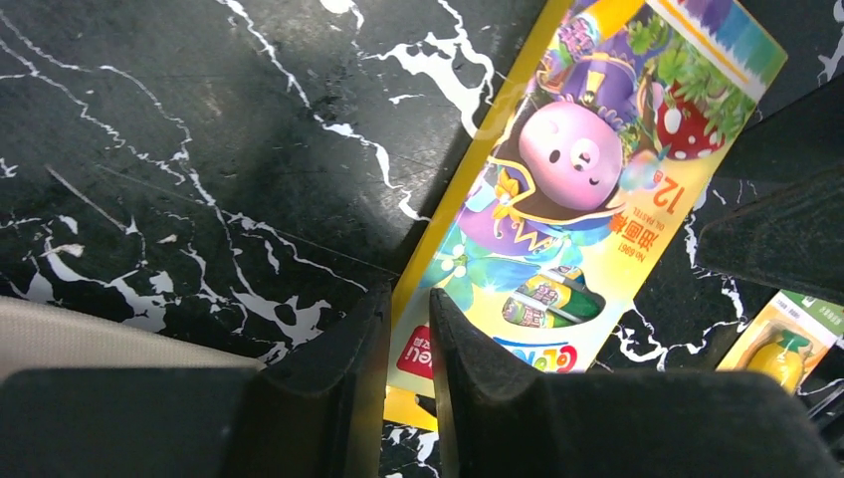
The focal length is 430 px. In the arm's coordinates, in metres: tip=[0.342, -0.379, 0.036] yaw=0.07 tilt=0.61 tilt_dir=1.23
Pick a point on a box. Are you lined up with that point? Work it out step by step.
Box: pixel (567, 179)
Going straight down, the gripper lands at: (407, 294)
Offset right in the picture ≈ 0.056 m
Offset up in the picture ≈ 0.038 m
Picture right, in the arm's axes = (cos(yaw), sin(yaw)) = (cos(0.07), sin(0.07)) = (0.998, 0.070)
Picture up, in the arm's axes = (-sin(yaw), cos(yaw)) = (-0.070, 0.998)
Move = offset right × picture right + offset up × picture up = 0.056 × (0.998, 0.070) + 0.038 × (-0.070, 0.998) = (0.053, 0.042) m
Goal = tip + move = (0.342, -0.379) + (0.053, 0.042) = (0.395, -0.337) m
Distance to move = √(0.053² + 0.042²) = 0.068 m
Lined up (within 0.02 m)? 0.068 ≥ 0.02, so no
